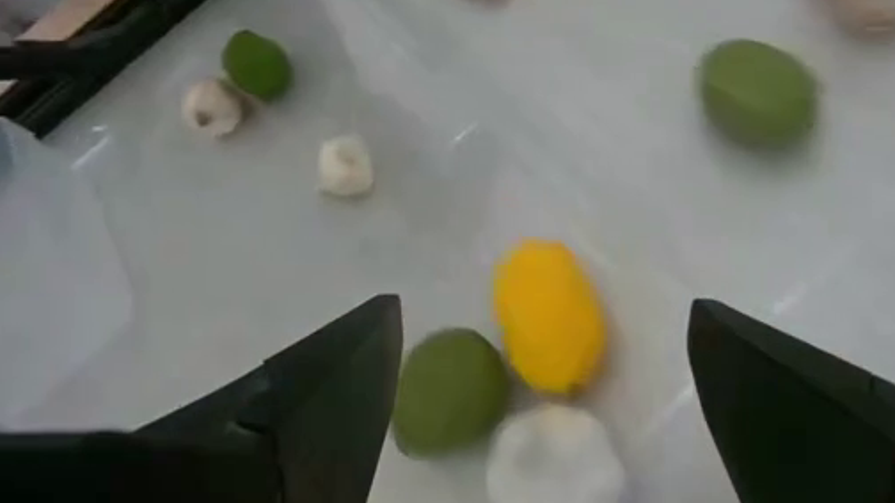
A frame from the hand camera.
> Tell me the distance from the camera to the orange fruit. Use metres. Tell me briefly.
It's about 0.24 m away.
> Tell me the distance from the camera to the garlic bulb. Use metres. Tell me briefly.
It's about 0.21 m away.
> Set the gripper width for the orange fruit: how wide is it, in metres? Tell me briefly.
Maybe 0.04 m.
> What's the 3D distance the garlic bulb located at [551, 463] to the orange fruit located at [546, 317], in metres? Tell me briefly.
I get 0.06 m.
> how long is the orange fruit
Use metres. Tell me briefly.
I'd say 0.07 m.
